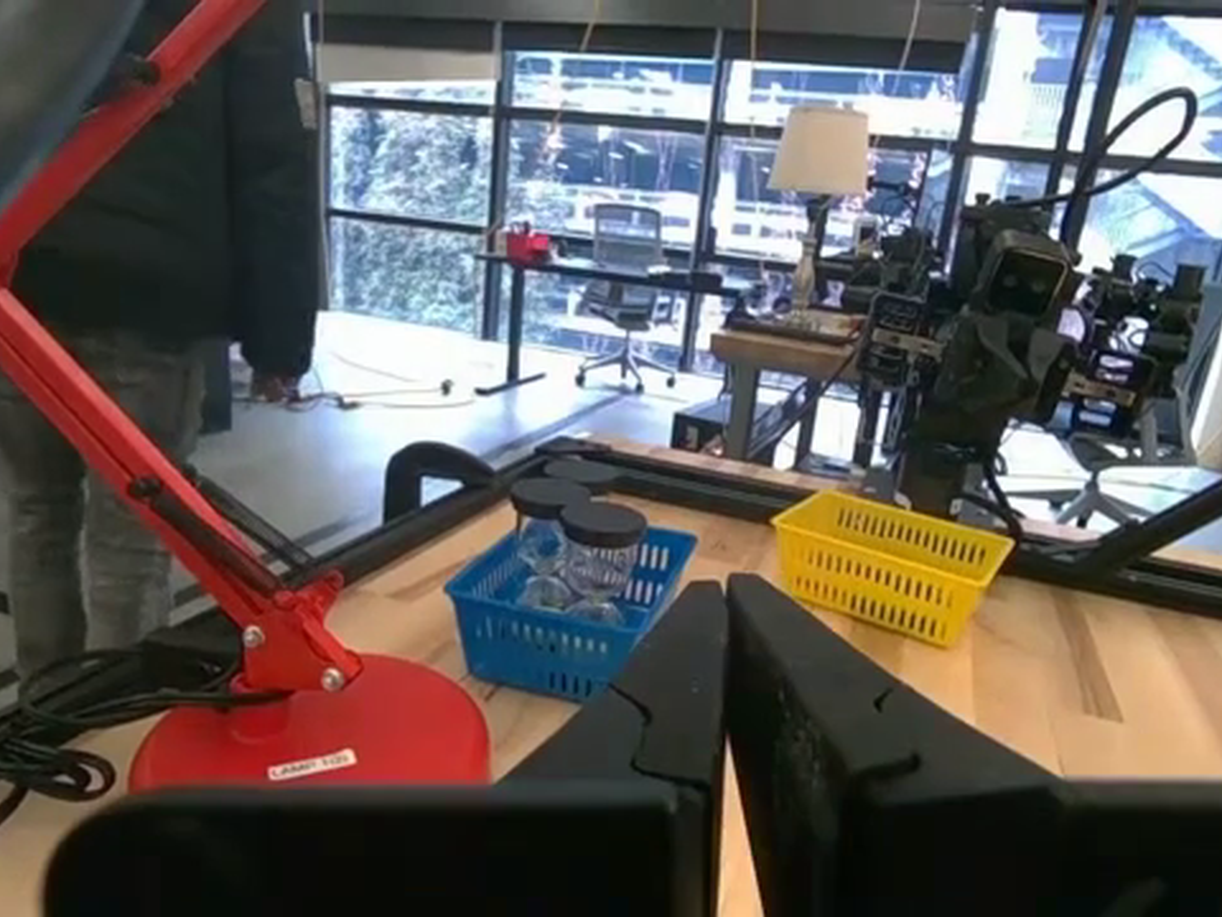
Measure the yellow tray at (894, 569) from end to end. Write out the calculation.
Actual size ≈ 14.0 cm
Opposite edges: (780, 539), (981, 593)
Size in pixels = √((981 - 780)² + (593 - 539)²) = 208 px
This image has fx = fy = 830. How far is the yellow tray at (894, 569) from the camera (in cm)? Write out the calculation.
Distance = focal length × actual size / size in pixels = 830 × 14.0 / 208 = 55.9 cm
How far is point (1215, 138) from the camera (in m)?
3.84
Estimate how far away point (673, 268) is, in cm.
456.3
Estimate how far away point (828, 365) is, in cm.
193.7
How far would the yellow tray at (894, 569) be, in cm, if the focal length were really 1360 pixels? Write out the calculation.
Distance = focal length × actual size / size in pixels = 1360 × 14.0 / 208 = 91.5 cm
